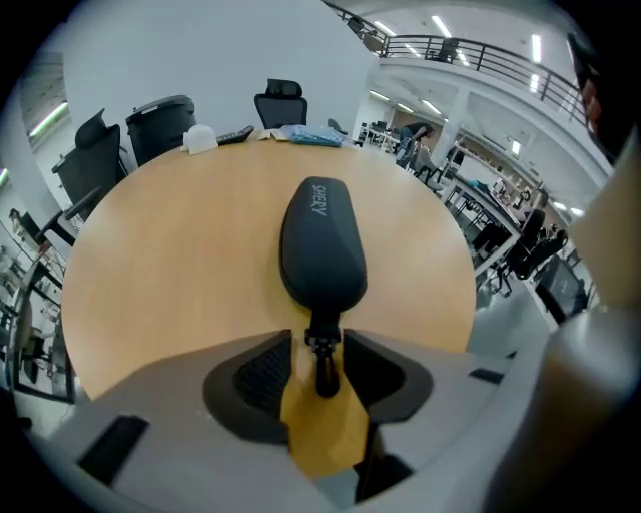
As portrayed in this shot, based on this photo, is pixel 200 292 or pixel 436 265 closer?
pixel 200 292

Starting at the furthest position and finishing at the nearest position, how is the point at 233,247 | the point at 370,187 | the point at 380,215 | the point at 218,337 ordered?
the point at 370,187
the point at 380,215
the point at 233,247
the point at 218,337

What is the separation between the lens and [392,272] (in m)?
0.159

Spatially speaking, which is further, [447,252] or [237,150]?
[237,150]

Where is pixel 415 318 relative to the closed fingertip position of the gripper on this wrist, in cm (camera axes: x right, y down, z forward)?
(8.5, 0.7, 1.7)

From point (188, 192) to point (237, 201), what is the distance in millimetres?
106

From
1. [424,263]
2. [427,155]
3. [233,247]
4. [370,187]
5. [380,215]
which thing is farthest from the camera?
[427,155]

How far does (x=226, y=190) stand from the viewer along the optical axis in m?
0.208

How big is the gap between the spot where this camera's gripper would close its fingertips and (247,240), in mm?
118

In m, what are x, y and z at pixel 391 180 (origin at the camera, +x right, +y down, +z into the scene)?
(0.183, -0.194, 0.343)

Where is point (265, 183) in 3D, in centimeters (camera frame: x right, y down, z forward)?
(-9.1, -12.4, 23.5)

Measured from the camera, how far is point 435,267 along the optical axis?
17.4cm

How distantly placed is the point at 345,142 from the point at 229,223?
57.5cm

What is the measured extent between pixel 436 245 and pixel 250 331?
0.269m

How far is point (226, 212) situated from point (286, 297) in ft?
0.461

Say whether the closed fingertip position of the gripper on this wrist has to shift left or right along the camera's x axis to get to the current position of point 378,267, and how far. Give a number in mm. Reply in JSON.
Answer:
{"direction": "right", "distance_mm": 57}

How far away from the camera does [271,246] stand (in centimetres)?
15.4

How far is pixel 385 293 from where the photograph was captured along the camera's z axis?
5.56 inches

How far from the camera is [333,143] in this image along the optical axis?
0.475 metres

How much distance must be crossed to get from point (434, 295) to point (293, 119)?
1.601 m

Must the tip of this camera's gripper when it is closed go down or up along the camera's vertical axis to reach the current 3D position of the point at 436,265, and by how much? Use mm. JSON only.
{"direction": "up", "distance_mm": 42}

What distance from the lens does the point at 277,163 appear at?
302 millimetres

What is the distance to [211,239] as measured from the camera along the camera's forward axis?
0.477 feet

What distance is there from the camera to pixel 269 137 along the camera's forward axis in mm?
453

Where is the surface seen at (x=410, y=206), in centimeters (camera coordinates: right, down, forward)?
(18.1, -10.0, 26.9)

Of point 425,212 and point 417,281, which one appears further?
point 425,212

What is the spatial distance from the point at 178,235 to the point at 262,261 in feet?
0.377
